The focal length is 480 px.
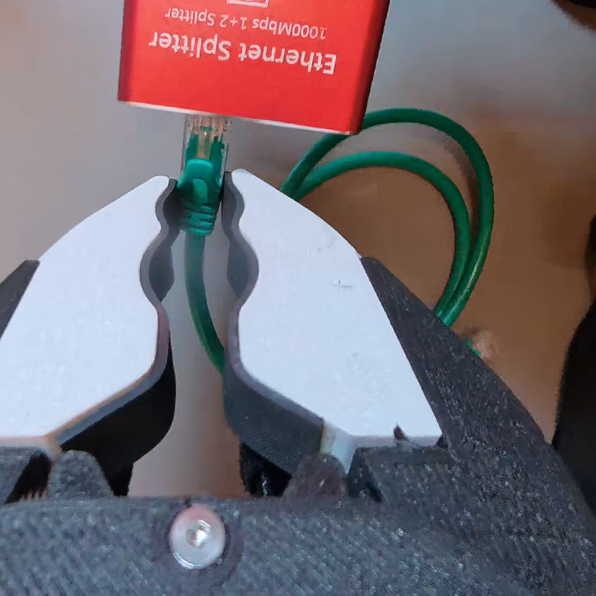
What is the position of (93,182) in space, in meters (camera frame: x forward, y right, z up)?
(0.161, -0.077, 0.044)

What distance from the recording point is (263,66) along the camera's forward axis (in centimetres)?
9.7

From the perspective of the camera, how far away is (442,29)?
8.02 inches

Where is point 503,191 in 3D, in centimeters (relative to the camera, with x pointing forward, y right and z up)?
(24.7, 9.4, 5.5)

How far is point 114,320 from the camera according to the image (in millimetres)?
78

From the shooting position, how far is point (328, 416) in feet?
0.237

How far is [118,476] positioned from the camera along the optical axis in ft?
0.652

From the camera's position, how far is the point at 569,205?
0.880ft

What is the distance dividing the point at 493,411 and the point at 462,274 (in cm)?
18.1

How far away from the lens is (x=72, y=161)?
0.155 m

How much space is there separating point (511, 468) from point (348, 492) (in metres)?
0.021

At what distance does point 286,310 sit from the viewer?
8.6 cm

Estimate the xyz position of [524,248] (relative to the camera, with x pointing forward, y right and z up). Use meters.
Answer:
(0.265, 0.107, 0.030)

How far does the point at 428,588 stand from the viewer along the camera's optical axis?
0.183ft
